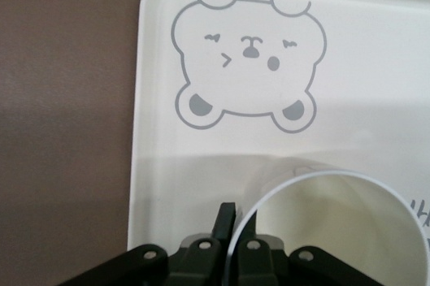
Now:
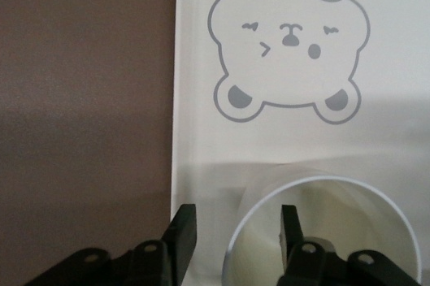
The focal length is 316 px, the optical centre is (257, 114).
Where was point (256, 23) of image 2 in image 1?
[218, 35]
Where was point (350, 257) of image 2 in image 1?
on the gripper
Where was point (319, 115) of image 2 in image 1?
[276, 124]
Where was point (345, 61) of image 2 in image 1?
[302, 73]
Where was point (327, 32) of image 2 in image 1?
[286, 46]
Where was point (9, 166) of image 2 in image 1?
out of view
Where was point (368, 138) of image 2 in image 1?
[322, 147]
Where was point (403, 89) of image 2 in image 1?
[356, 102]
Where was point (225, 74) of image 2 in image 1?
[187, 82]
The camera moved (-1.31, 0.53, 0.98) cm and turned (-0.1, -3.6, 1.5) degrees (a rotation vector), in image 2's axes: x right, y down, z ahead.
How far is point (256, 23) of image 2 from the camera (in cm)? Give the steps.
Same point in image 1: (218, 35)
Lens distortion: small
With the camera's turn undone = (218, 35) rotated by (0.1, 3.6, -1.5) degrees = (236, 36)
Shift in x = 236 − 256 = -20 px
Pixels from centre = 236 − 257 = -21 px
Depth = (focal length × move right − pixels from centre × move ahead) ÷ shift = (316 × (-1.31) − (-21) × 0.98) ÷ (-20) = (-413.96 − (-20.58)) ÷ (-20) = -393.38 ÷ (-20) = 19.7 cm
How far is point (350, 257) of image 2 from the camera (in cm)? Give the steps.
Same point in image 1: it moves with the camera, so can't triangulate
Estimated depth ≈ 11.0 cm
